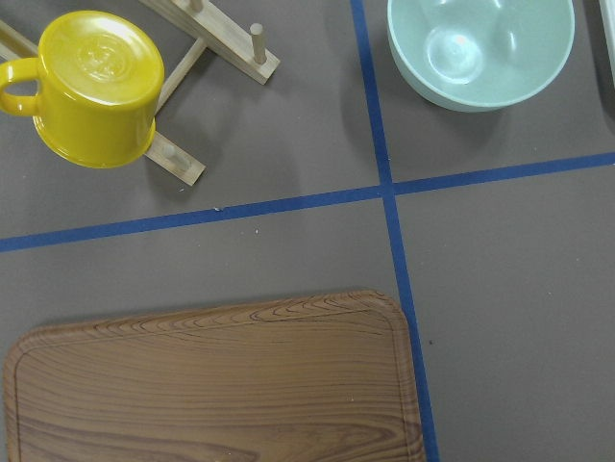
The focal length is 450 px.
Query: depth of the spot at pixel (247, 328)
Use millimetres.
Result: 332
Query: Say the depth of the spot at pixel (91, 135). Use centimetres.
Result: 26.7
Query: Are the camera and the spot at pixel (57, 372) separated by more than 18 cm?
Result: yes
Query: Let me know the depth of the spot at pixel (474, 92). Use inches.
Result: 13.7
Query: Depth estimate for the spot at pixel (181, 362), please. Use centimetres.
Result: 32.8
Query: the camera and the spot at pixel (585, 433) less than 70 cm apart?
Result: yes
